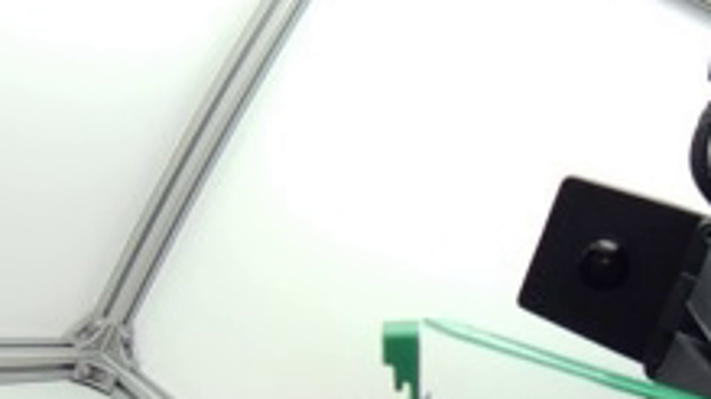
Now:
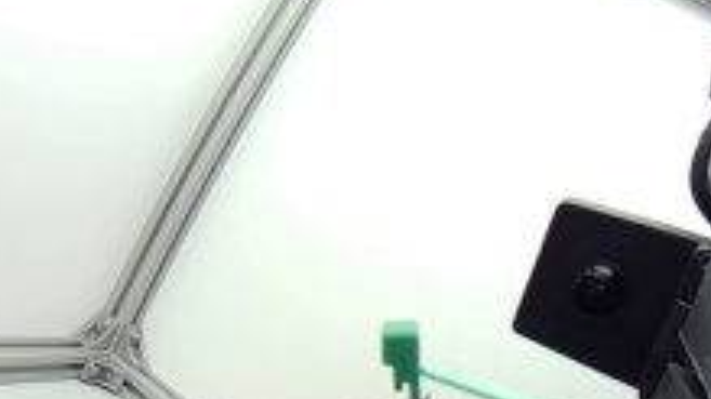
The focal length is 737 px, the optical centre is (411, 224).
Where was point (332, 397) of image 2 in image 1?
[330, 397]
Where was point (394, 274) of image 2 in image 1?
[389, 275]
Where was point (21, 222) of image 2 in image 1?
[12, 222]
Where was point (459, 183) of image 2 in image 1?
[449, 182]
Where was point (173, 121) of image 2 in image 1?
[164, 121]
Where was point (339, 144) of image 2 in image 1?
[329, 143]
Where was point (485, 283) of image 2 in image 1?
[476, 283]
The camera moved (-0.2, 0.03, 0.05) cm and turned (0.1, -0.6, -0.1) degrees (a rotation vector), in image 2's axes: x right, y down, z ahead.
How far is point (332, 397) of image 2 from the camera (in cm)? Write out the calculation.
Match in image 1: (330, 397)
Lens distortion: small
With the camera's turn undone = (330, 397) rotated by (-0.1, 0.6, 0.1) degrees = (337, 398)
Disparity in x = 337 - 332 = 5 px, too small to triangulate
Estimated depth ≈ 83.0 cm
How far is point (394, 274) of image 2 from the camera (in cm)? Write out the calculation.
Match in image 1: (389, 275)
Lens distortion: small
With the camera's turn undone = (389, 275) rotated by (-0.1, 0.6, 0.1) degrees = (397, 276)
Disparity in x = 397 - 394 = 3 px, too small to triangulate
Estimated depth ≈ 83.1 cm
